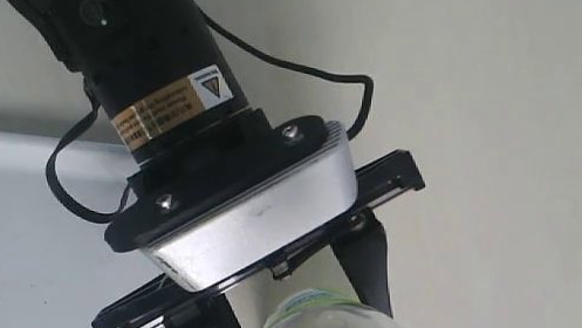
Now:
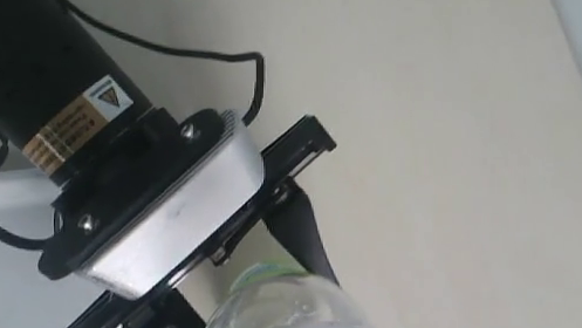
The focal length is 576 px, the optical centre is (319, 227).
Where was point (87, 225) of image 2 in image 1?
[165, 204]
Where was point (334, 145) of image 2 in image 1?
[422, 185]
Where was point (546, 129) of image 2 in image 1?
out of view
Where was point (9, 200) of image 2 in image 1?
[80, 170]
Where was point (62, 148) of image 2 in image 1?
[152, 125]
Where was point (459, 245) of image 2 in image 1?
[520, 320]
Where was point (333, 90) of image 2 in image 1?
[422, 132]
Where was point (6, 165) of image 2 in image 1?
[87, 135]
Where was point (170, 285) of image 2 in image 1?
[220, 289]
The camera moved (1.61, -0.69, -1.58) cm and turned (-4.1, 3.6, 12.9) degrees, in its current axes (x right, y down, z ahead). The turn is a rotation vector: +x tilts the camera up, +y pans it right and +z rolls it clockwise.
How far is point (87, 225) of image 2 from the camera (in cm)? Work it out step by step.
Same point in image 1: (165, 204)
Lens distortion: small
Corrected for the turn = (165, 204) rotated by (4.1, -3.6, -12.9) degrees = (119, 202)
Shift in x = 119 - 87 = 32 px
Pixels from centre = 119 - 319 = -200 px
Depth = (focal length × move right - pixels from centre × move ahead) / shift = (576 × 1.61 - (-200) × (-1.58)) / 32 = (927.36 - 316) / 32 = 611.36 / 32 = 19.1 cm
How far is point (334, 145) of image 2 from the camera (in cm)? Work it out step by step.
Same point in image 1: (422, 185)
Lens distortion: small
Corrected for the turn = (422, 185) rotated by (4.1, -3.6, -12.9) degrees = (370, 126)
Shift in x = 370 - 334 = 36 px
Pixels from centre = 370 - 319 = 51 px
Depth = (focal length × move right - pixels from centre × move ahead) / shift = (576 × 1.61 - 51 × (-1.58)) / 36 = (927.36 - (-80.58)) / 36 = 1007.94 / 36 = 28.0 cm
